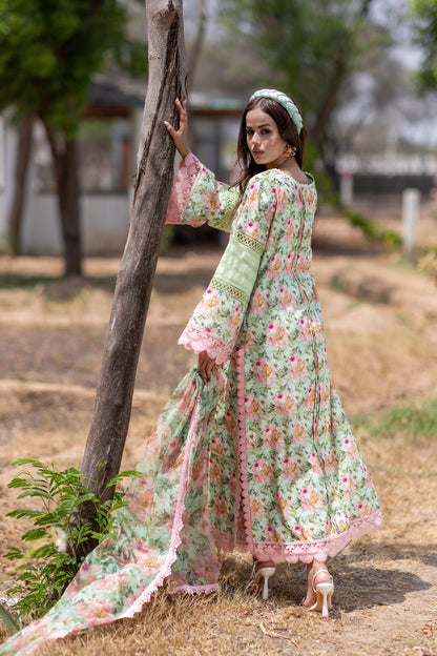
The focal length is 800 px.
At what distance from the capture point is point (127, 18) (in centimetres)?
1105

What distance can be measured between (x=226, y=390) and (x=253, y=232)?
624 mm

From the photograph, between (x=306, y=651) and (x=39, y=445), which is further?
(x=39, y=445)

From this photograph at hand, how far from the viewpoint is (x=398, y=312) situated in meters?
9.66

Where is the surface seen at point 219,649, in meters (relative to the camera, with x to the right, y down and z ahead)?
(0.00, 1.06, 2.63)

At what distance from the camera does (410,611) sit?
9.80 ft

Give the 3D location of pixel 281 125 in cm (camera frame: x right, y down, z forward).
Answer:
(23, -74, 293)

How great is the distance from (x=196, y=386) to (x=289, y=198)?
76 centimetres

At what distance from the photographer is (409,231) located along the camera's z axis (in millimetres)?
13570

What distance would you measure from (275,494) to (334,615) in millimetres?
484

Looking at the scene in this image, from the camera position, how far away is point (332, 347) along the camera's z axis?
7625mm

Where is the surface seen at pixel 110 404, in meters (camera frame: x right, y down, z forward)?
(-0.40, 0.28, 2.93)

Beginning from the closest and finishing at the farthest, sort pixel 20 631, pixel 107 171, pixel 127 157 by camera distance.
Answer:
pixel 20 631 < pixel 127 157 < pixel 107 171

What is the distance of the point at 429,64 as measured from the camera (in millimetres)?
11617

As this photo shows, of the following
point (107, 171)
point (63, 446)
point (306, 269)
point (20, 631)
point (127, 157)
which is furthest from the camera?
point (107, 171)

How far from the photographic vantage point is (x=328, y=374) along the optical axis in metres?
3.05

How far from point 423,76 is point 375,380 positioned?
22.0ft

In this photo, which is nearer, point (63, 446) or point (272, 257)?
point (272, 257)

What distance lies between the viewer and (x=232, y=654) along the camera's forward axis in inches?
103

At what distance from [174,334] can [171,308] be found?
4.89 feet

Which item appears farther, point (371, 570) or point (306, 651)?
point (371, 570)

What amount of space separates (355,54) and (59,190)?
862 centimetres

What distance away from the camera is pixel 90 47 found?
1033 cm
